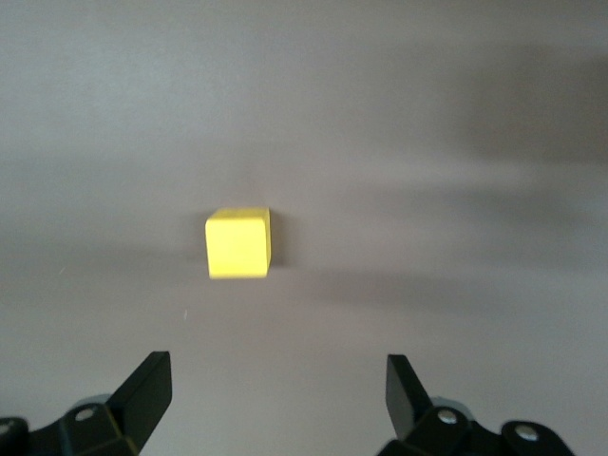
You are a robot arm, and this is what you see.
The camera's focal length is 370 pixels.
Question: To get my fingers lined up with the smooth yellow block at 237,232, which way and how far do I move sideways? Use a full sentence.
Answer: For the fingers to line up with the smooth yellow block at 237,232, the hand should shift 4.4 centimetres left.

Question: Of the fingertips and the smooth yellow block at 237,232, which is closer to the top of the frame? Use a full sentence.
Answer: The smooth yellow block at 237,232 is closer to the top edge than the fingertips.

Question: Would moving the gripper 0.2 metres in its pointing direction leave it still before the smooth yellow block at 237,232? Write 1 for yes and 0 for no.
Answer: 0

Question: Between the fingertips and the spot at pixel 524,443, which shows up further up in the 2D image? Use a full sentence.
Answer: In the 2D image, the fingertips appear further up.

